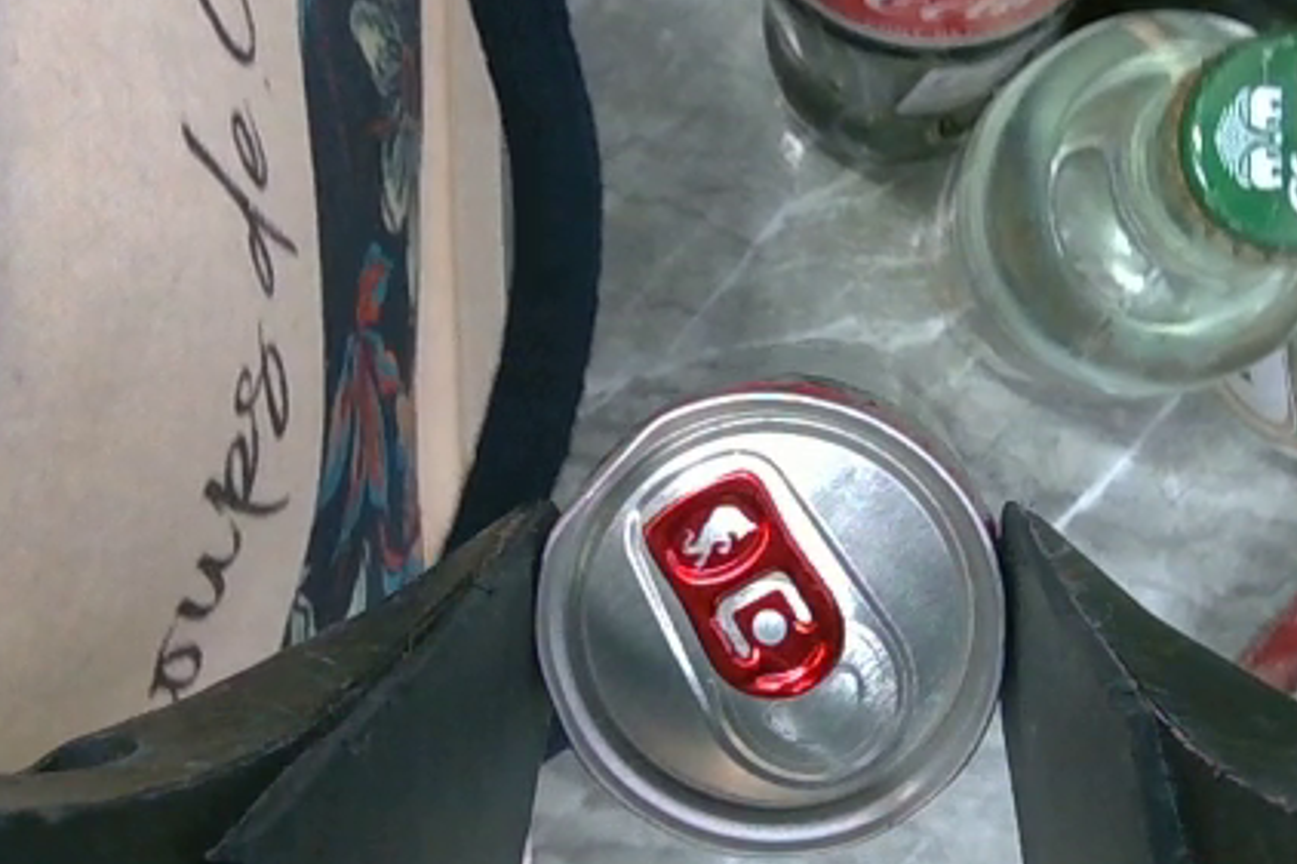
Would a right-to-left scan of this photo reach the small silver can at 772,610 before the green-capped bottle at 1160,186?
no

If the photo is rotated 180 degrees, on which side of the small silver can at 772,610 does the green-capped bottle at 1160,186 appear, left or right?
left

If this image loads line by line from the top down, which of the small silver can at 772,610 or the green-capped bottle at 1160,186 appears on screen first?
the green-capped bottle

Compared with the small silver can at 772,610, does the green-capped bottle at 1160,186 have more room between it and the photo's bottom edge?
yes

